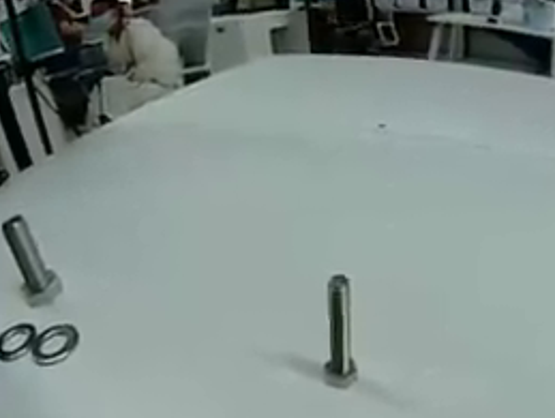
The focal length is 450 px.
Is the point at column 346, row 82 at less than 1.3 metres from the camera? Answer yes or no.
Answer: yes
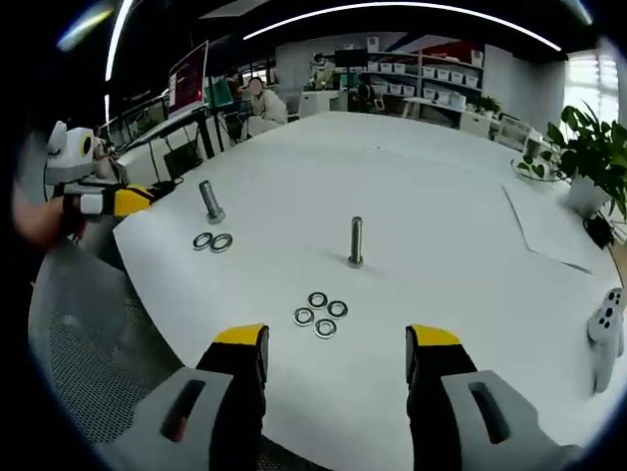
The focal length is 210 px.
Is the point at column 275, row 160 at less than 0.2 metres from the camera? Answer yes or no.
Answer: no
